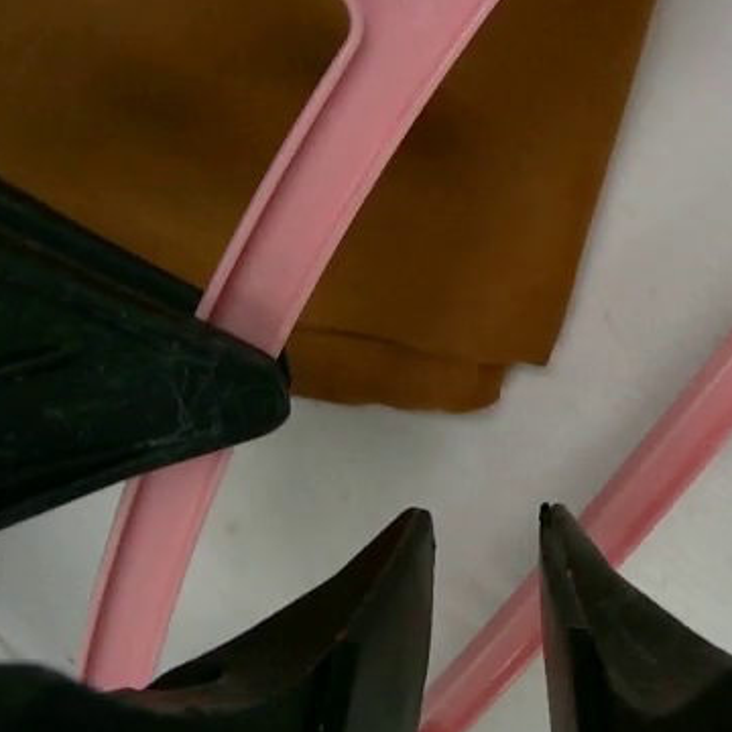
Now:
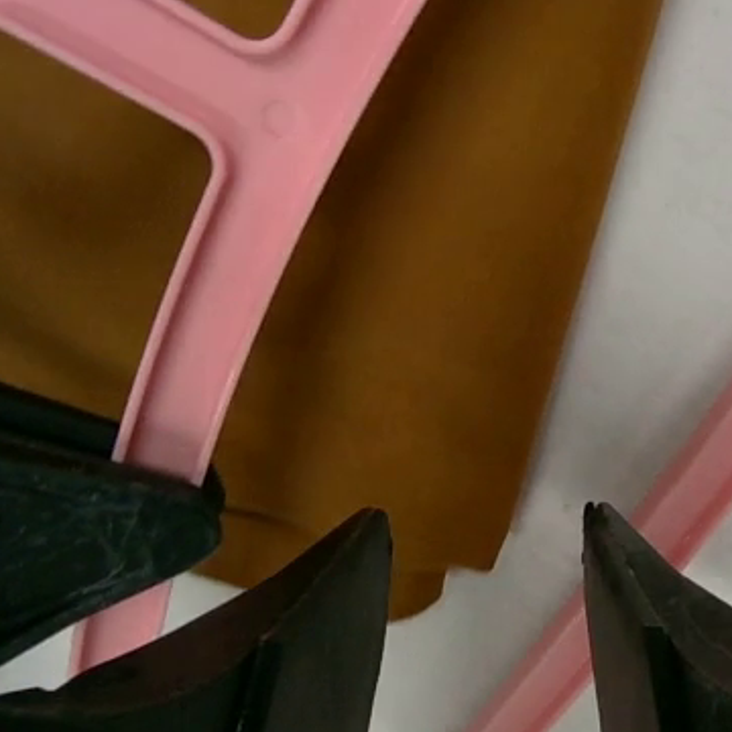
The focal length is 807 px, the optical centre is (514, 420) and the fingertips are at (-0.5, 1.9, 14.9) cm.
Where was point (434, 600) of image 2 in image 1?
[496, 396]
